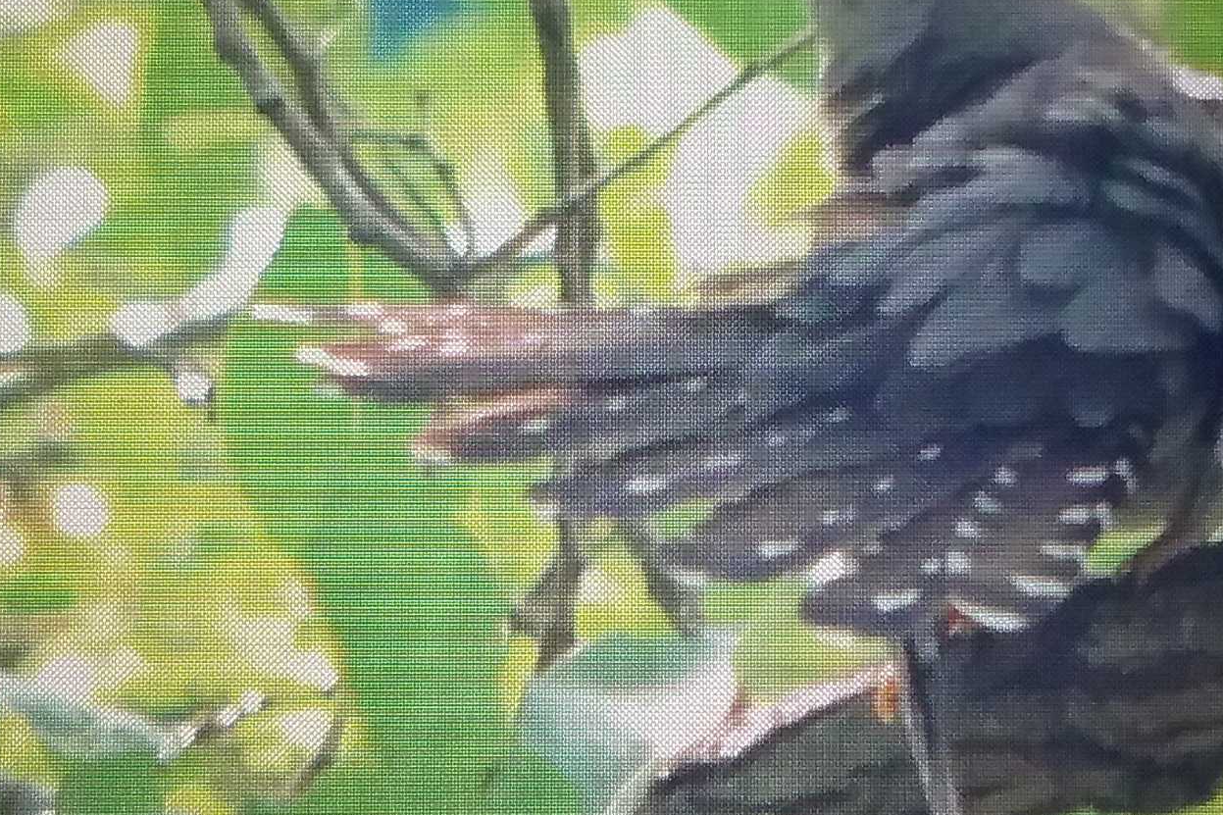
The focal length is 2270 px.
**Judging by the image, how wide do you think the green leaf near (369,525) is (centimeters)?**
4.2 centimeters

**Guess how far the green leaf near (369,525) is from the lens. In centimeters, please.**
42.2 centimeters

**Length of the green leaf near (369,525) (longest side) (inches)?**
3.9 inches

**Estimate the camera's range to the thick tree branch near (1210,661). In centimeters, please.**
41.9 centimeters

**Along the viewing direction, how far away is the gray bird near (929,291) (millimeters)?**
419 millimeters

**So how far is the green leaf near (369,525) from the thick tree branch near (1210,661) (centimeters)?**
15.8 centimeters

